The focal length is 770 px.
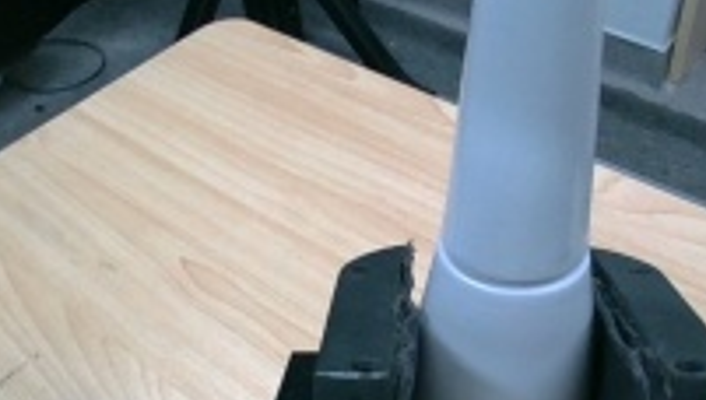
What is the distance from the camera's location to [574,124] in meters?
0.076

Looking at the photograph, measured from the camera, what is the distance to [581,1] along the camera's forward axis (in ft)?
0.239

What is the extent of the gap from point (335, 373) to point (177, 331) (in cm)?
30.1

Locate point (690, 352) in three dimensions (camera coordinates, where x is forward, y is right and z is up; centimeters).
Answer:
(7.3, 3.4, -1.5)

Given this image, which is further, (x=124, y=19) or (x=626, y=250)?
(x=124, y=19)

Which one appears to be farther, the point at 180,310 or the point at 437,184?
the point at 437,184

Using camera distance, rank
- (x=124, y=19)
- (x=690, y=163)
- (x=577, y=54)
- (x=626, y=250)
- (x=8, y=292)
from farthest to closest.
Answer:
(x=124, y=19) → (x=690, y=163) → (x=8, y=292) → (x=626, y=250) → (x=577, y=54)

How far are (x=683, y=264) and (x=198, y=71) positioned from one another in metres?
0.326

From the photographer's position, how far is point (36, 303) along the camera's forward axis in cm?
38.4

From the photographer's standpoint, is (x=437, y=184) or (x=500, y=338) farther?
(x=437, y=184)

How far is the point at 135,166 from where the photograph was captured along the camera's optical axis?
0.451 m

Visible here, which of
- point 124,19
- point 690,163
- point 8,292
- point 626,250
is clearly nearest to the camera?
point 626,250

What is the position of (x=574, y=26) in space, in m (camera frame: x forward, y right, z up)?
(0.073, 0.021, 0.017)

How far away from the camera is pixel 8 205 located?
44.0 centimetres

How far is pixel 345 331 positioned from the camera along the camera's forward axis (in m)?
0.081

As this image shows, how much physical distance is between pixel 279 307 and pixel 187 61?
22.9cm

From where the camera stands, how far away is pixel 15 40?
1500 mm

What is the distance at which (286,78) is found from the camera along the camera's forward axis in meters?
0.501

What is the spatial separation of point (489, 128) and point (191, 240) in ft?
1.119

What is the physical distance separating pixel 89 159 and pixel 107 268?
92 mm

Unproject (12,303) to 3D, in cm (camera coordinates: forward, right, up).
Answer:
(38.6, -16.5, -5.1)

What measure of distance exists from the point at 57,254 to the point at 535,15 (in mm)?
376

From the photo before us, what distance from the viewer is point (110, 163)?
0.457 metres
